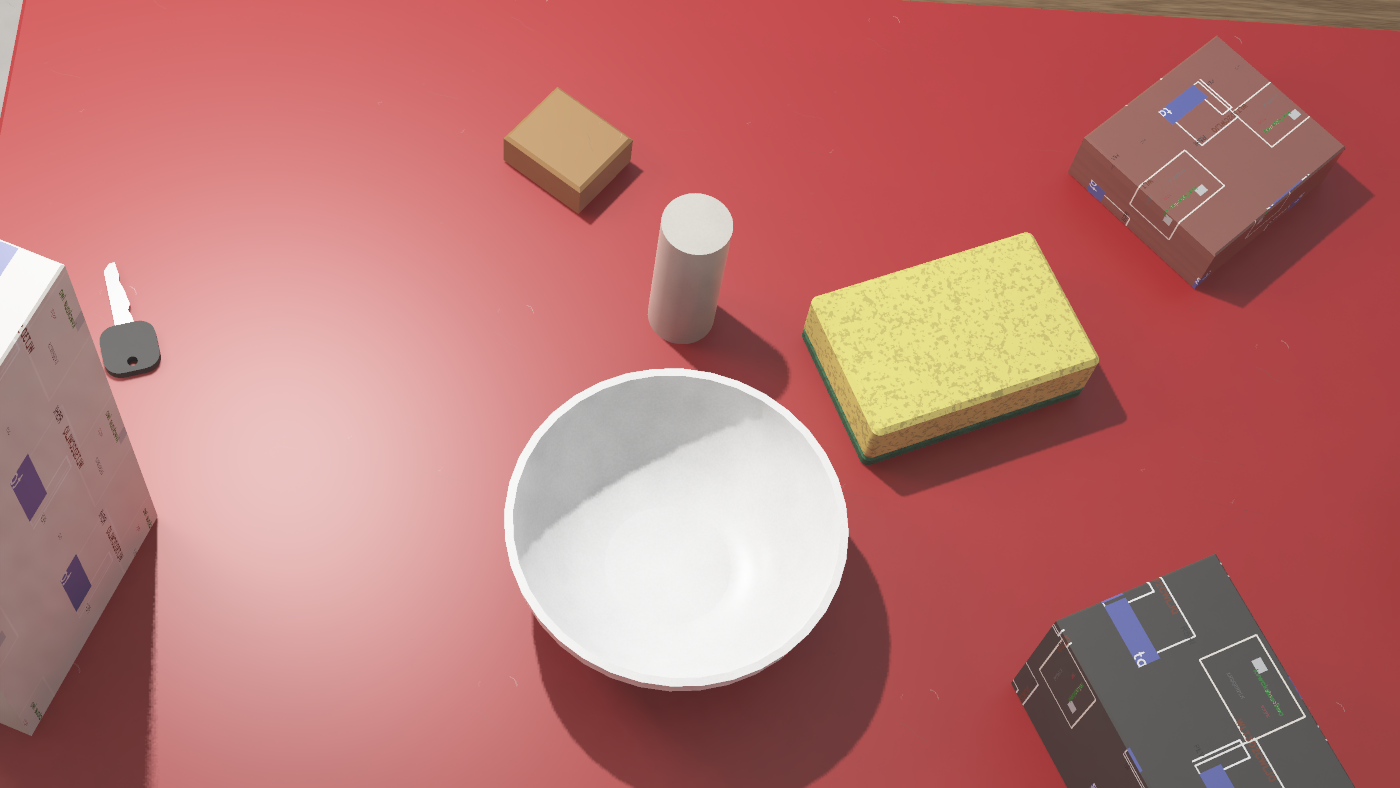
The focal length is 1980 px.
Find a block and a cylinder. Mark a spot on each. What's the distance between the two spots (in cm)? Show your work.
Block: pixel (567, 150), depth ≈ 80.0 cm
Cylinder: pixel (689, 267), depth ≈ 73.2 cm
Offset in the image plane ≈ 7.2 cm
Depth offset = 80.0 - 73.2 = 6.8 cm
Distance = √(offset in the image plane² + depth offset²) = √(7.2² + 6.8²) = 9.9 cm
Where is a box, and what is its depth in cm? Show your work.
Position in the image: (1205, 160)
Opposite edges: (1135, 233), (1272, 84)
Size in the image = √((1272 - 1135)² + (233 - 84)²) = 202 px
True size ≈ 8.9 cm
Depth = focal length × true size / size in the image = 1980 × 8.9 / 202 = 87.2 cm
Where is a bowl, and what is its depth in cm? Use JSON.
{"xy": [675, 529], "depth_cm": 74.4}
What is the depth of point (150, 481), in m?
0.737
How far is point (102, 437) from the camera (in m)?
0.648
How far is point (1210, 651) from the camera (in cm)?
67.4
